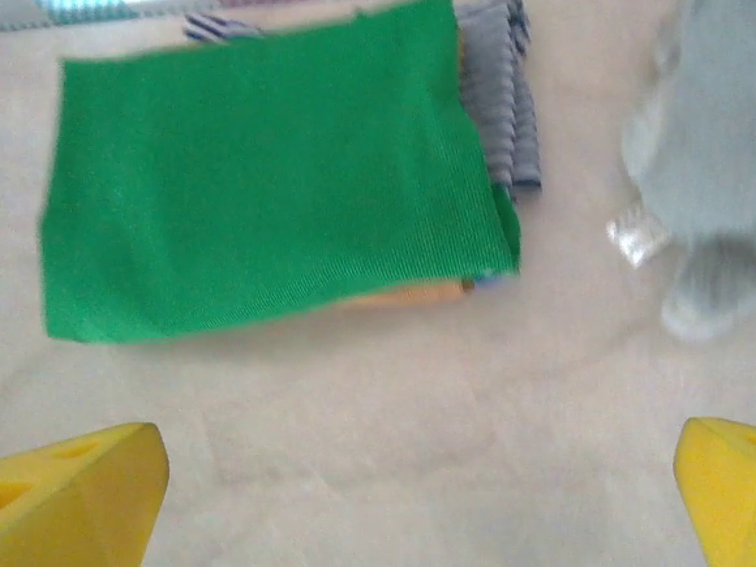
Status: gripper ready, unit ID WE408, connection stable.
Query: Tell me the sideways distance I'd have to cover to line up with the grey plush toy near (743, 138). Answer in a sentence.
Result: Lining my fingers up with the grey plush toy near (743, 138) takes a sideways move of 13.2 centimeters right.
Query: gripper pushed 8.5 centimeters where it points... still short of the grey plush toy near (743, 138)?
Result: yes
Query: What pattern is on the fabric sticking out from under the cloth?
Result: Stripes
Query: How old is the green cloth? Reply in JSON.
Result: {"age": null, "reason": "The photo can't show how old the cloth is."}
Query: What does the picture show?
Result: A green cloth lies over other items, including striped fabric, on a pale surface, with a fuzzy grey object to the right and yellow gripper fingers at the bottom corners.
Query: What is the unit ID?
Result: The unit ID is WE408.
